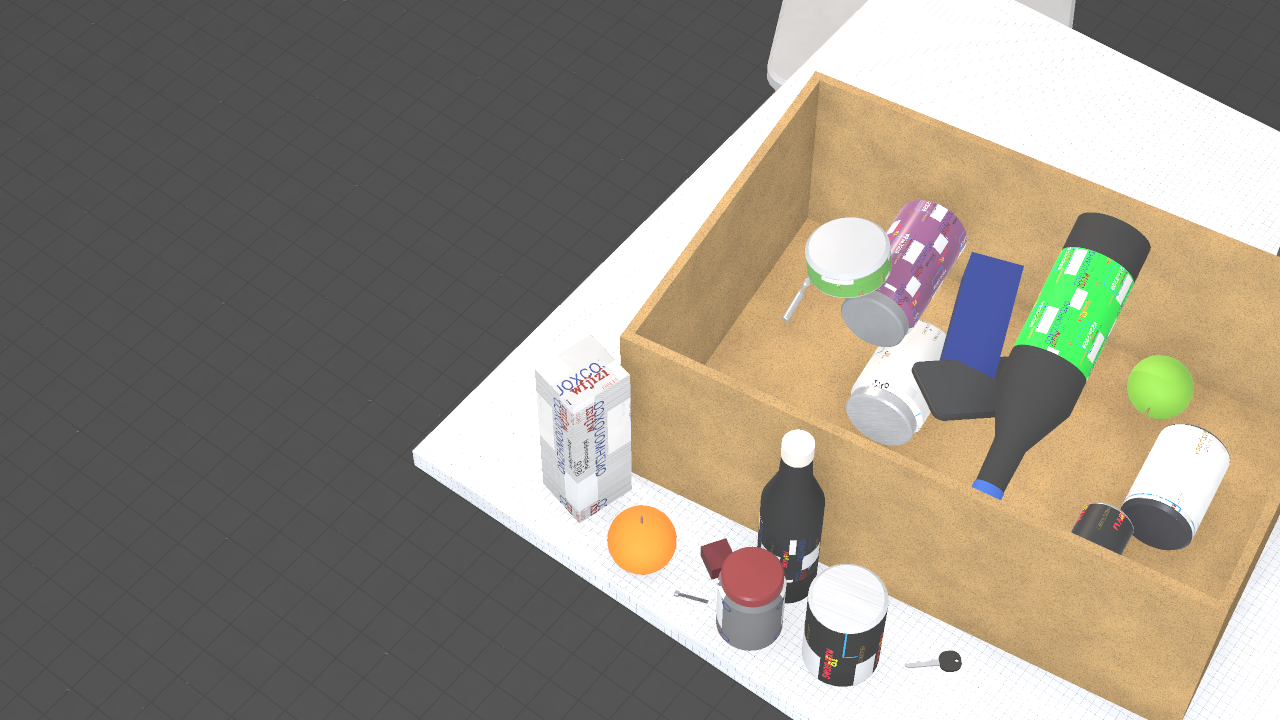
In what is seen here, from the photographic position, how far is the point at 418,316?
11.452 feet

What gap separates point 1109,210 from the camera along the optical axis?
2.118m

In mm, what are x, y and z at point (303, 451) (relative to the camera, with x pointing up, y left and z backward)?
(-143, 525, -3331)

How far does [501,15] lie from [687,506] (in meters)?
1.947

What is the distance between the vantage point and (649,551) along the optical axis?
6.753 ft

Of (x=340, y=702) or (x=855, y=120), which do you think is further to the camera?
(x=340, y=702)

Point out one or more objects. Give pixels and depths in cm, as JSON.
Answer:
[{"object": "bottle", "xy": [794, 514], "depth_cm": 196.4}]

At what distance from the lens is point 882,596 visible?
1.960 m

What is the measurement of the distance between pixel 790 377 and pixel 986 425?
20.9 centimetres

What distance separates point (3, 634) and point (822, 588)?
5.319ft

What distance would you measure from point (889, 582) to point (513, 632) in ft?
3.816

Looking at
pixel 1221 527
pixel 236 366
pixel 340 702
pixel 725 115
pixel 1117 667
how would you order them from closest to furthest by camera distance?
pixel 1117 667
pixel 1221 527
pixel 340 702
pixel 236 366
pixel 725 115

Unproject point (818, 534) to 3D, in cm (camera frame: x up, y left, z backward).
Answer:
(-16.4, -16.8, -200.7)

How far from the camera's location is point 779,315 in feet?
7.524

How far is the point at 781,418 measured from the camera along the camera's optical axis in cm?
196.1

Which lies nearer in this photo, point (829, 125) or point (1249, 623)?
point (1249, 623)

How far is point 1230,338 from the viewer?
216.0cm

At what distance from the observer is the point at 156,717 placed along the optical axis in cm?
305.5
